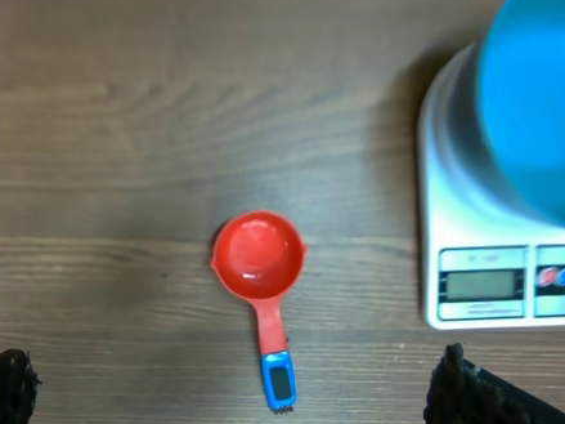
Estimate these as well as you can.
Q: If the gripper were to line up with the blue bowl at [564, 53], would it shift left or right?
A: right
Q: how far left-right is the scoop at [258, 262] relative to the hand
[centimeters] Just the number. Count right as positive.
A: 1.5
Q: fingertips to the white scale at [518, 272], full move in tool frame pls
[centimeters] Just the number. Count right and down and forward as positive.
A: [20.9, 9.5, 19.3]
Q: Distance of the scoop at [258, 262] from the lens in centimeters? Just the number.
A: 32.0
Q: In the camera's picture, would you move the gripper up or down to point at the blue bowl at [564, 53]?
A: up
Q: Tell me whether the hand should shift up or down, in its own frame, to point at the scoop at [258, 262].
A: down
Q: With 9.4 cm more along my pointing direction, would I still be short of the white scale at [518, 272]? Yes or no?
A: yes
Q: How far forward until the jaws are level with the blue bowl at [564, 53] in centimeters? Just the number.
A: 24.2
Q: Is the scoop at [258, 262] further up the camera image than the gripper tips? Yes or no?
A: yes
